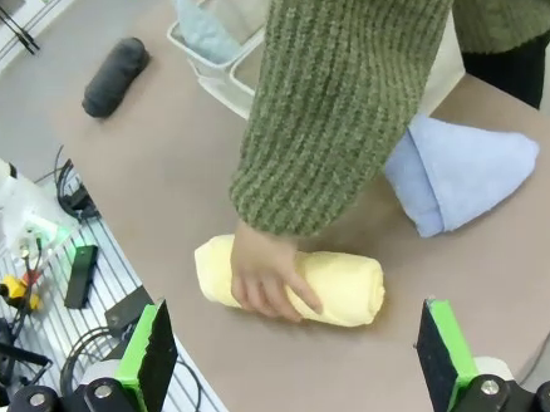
the point at <335, 127> / the yellow roll seen at <342, 287> distance (mm):
203
the point at <195, 204> / the blue cloth seen at <461, 172> distance (mm):
431
the point at <183, 260> / the point at <101, 354> distance (mm):
331
the point at <251, 69> / the point at <215, 177> distance (mm):
190
lens-to-blue cloth seen at <461, 172> distance (mm):
482
camera-to-point at <101, 354> distance (mm):
839
depth of the yellow roll seen at <342, 287> (mm):
497
the point at <195, 204>/the point at <249, 190> closer to camera:
point at <249, 190>
